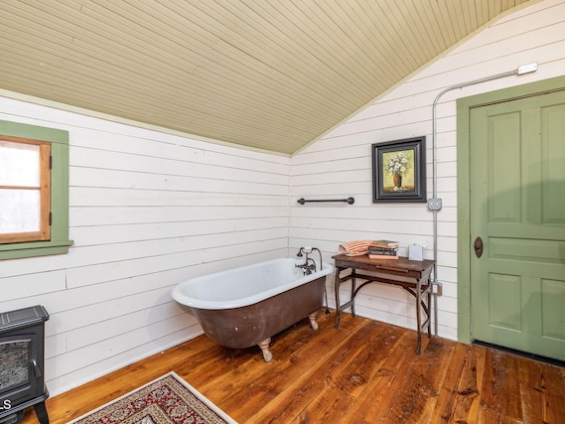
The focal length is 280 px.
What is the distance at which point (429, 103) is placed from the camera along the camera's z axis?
251 cm

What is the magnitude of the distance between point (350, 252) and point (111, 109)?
2261 mm

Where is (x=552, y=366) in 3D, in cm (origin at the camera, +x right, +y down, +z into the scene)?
(198, 113, 198)

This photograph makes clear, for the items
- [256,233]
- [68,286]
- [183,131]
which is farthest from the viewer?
[256,233]

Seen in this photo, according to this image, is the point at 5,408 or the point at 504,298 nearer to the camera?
the point at 5,408

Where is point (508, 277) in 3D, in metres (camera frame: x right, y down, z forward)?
(1.82, 0.53, 2.19)

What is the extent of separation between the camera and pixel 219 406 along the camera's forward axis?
5.71 feet

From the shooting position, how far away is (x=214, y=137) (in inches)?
111

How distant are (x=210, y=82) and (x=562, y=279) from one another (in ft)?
9.70

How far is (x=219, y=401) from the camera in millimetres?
1785

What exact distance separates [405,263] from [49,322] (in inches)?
102

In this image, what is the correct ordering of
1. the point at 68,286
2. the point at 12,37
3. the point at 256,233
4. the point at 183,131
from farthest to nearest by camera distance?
1. the point at 256,233
2. the point at 183,131
3. the point at 68,286
4. the point at 12,37

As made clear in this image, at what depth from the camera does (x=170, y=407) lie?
1.75 meters

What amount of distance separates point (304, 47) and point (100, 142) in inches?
64.0

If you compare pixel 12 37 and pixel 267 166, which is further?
pixel 267 166

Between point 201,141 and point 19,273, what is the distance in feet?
5.30

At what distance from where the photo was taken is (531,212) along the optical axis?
2.07 meters

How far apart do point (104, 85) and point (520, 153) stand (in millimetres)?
3019

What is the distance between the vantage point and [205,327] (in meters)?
2.10

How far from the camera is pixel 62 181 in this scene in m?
1.93

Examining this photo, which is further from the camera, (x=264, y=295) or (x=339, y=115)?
(x=339, y=115)

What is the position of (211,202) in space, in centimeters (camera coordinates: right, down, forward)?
(-68, -10, 280)

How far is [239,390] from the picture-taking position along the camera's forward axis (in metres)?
1.88
